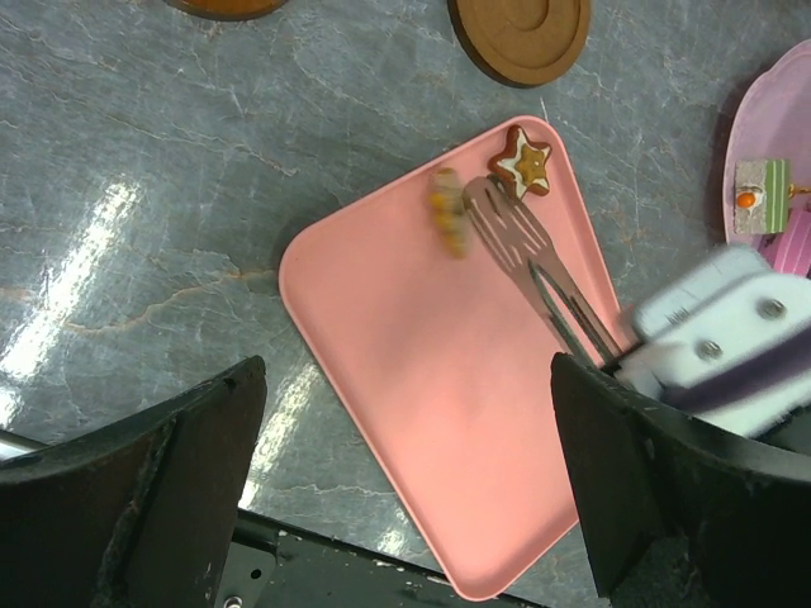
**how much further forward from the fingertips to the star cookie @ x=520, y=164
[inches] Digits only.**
8.1

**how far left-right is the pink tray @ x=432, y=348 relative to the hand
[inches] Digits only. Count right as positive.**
+0.6

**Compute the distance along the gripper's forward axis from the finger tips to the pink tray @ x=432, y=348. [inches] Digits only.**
4.5

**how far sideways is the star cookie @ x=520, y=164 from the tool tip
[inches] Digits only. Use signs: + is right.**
+2.9

